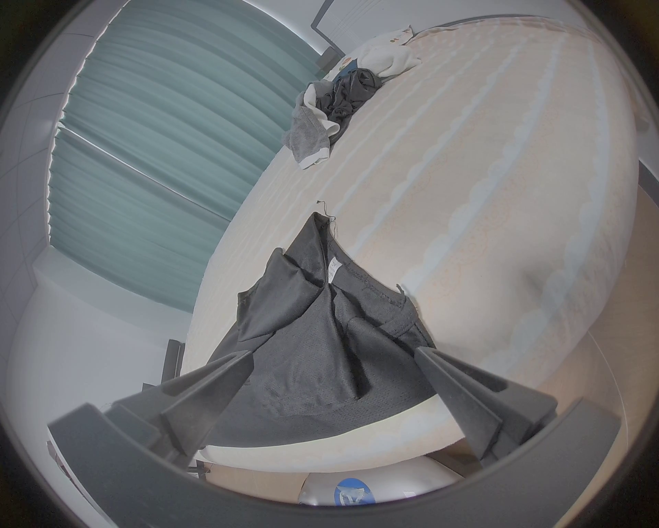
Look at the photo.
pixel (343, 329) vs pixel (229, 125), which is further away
pixel (229, 125)
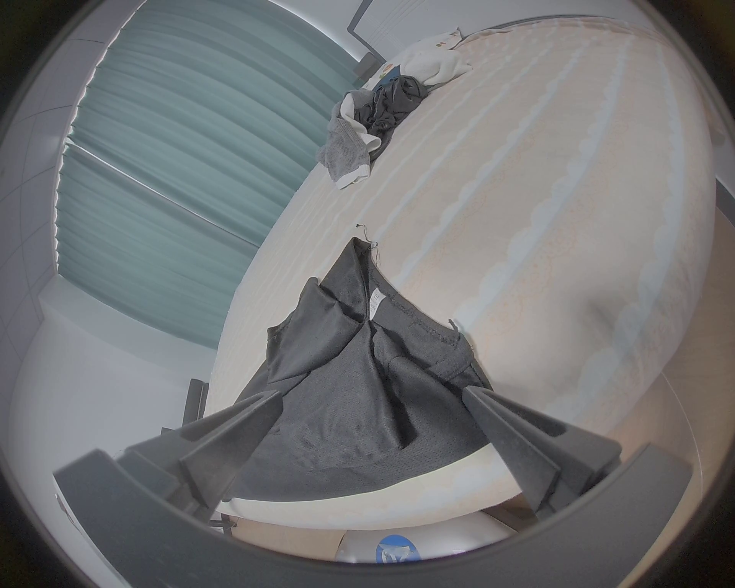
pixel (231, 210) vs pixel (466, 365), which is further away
pixel (231, 210)
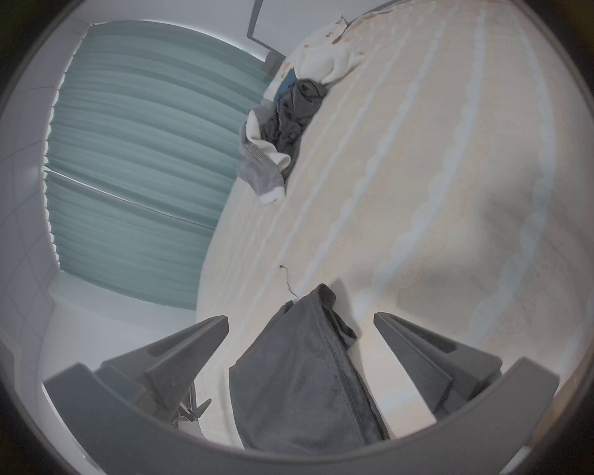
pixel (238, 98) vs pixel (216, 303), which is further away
pixel (238, 98)
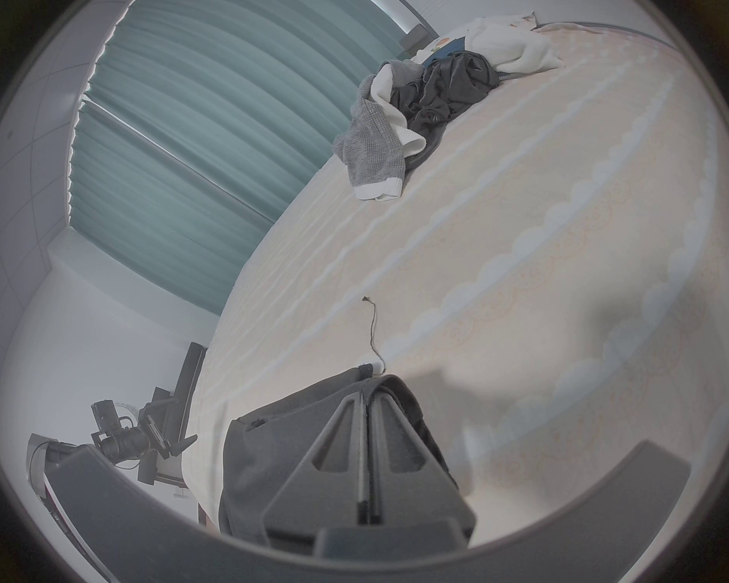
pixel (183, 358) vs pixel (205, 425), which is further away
pixel (183, 358)
